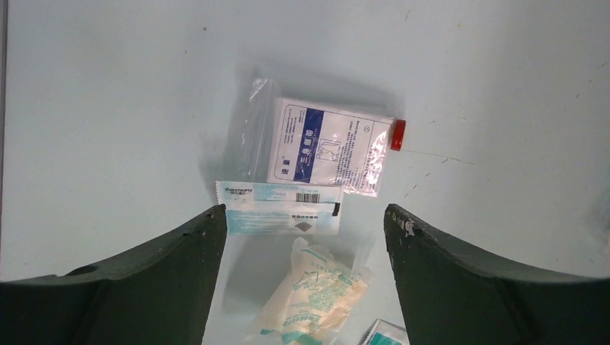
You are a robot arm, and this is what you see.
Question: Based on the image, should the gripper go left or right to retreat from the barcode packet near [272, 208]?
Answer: right

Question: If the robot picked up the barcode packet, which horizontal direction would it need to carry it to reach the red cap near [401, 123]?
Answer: right

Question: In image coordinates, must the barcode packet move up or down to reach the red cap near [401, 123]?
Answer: up

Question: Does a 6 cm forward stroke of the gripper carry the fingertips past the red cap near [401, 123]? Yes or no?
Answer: no

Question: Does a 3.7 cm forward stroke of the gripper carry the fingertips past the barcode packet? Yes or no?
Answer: no

